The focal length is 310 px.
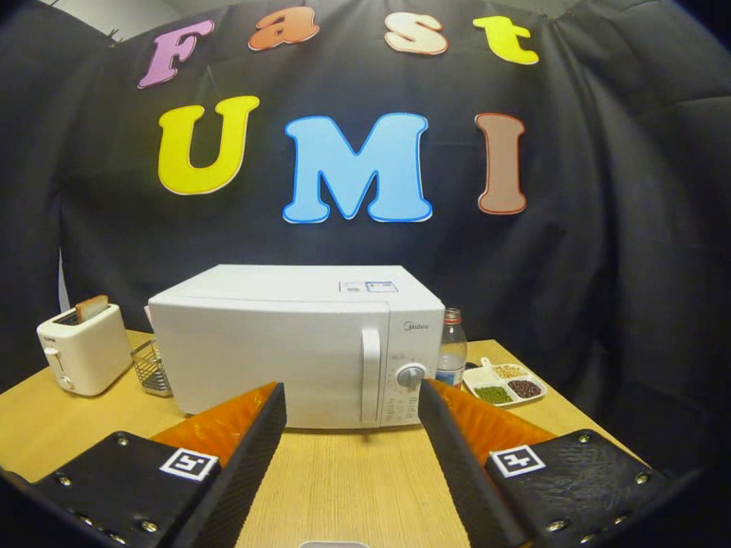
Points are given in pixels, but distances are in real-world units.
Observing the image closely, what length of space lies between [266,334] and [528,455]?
1.134 ft

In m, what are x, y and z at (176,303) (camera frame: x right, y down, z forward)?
(-0.247, 0.047, 0.354)

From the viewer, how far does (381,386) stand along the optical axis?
397 mm

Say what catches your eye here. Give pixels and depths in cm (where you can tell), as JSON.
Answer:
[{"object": "wooden table", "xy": [24, 428]}, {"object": "vertical door handle", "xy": [372, 374], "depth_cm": 37.4}, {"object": "clear plastic bottle", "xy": [452, 348]}, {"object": "small wire basket", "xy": [152, 367]}, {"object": "white divided plate", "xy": [504, 383], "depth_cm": 53.2}, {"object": "white toaster", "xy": [82, 348]}]

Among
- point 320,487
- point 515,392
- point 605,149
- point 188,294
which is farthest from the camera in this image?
point 605,149

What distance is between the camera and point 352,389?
39.6 cm

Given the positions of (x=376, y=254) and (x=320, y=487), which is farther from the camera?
(x=376, y=254)

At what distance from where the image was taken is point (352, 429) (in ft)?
1.432

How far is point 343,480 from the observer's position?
0.321m

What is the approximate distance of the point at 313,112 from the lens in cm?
67.2

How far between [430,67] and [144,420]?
1098mm

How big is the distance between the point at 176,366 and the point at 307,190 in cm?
53.1

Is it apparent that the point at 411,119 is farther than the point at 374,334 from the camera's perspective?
Yes

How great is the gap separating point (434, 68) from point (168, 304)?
33.35 inches

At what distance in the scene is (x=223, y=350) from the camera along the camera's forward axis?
371 mm

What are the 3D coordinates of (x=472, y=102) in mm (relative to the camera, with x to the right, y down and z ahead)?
(279, -495, 644)

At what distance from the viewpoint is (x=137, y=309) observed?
0.752 metres

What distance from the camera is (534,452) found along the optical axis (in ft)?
0.222
